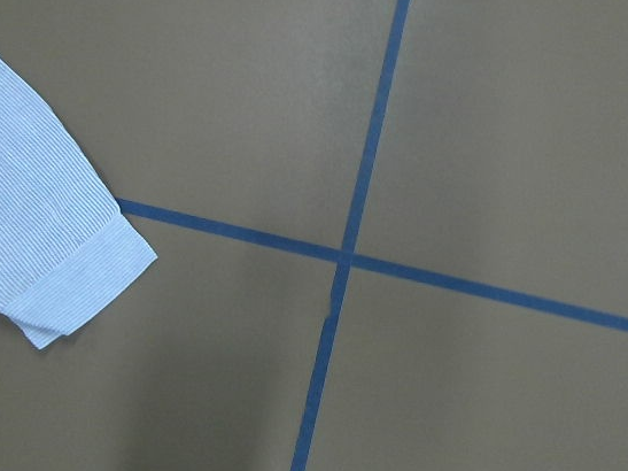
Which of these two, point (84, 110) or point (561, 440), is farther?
point (84, 110)

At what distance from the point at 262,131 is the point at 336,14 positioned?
117mm

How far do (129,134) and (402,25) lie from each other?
234mm

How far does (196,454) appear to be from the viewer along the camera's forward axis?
359 mm

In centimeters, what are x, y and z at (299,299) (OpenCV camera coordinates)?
(-1.1, 4.6, 38.4)

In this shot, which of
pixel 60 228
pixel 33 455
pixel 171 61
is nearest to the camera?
pixel 33 455

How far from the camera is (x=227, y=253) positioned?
0.389m

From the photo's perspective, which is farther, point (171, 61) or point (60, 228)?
point (171, 61)

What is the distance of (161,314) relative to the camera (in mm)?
379

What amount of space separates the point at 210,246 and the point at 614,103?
1.098ft

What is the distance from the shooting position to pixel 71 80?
0.415m

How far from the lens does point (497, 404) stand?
14.66 inches

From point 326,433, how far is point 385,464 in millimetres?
45

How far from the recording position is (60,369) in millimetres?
369

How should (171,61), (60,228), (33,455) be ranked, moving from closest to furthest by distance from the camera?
1. (33,455)
2. (60,228)
3. (171,61)

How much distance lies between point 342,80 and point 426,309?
0.188m

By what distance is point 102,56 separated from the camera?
42.0 cm

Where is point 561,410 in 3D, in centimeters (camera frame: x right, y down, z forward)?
(17.4, 12.3, 37.3)

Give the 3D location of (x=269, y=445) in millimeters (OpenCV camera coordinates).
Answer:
(-31, 144, 362)

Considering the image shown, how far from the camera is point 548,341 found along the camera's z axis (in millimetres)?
383

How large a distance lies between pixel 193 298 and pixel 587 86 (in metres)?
0.348

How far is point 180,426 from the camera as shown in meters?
0.362

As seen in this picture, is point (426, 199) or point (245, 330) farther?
point (426, 199)
